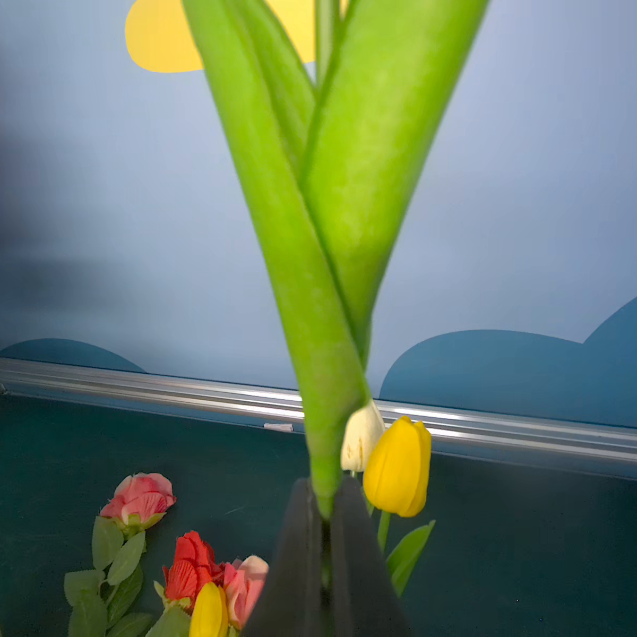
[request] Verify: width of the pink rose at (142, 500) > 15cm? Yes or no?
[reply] no
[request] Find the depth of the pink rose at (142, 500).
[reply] I'd estimate 0.450m.
